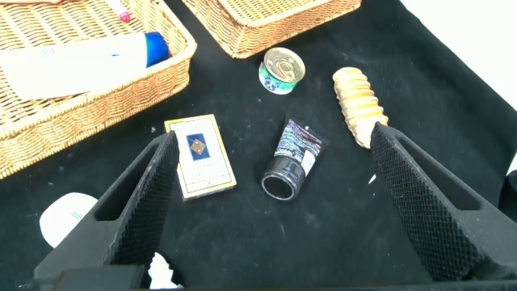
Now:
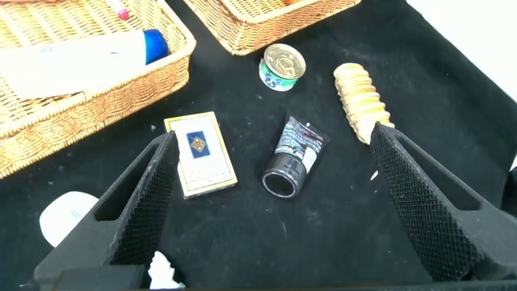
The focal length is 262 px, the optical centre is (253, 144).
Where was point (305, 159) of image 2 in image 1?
[304, 162]
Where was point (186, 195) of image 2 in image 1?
[185, 197]
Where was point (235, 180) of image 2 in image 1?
[234, 183]
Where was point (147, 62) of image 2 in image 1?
[148, 65]
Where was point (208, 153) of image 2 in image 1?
[207, 155]
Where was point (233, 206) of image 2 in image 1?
[232, 208]
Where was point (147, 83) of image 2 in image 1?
[148, 85]
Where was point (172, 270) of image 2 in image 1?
[171, 271]
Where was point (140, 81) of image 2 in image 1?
[141, 83]
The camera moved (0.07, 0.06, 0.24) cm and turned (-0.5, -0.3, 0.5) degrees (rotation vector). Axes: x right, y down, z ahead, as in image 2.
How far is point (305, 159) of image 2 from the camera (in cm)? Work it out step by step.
Match in image 1: (304, 162)
Lens distortion: small
With the camera's turn undone = (304, 162) rotated by (0.5, 0.3, -0.5) degrees = (306, 159)
Disparity in x = 306 - 305 = 1 px, too small to triangulate
Depth ≈ 32.0 cm
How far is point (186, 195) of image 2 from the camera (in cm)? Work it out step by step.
Match in image 1: (185, 197)
Lens distortion: small
With the camera's turn undone = (185, 197) rotated by (0.5, 0.3, -0.5) degrees = (187, 195)
Disparity in x = 187 - 186 = 1 px, too small to triangulate
Depth ≈ 28.0 cm
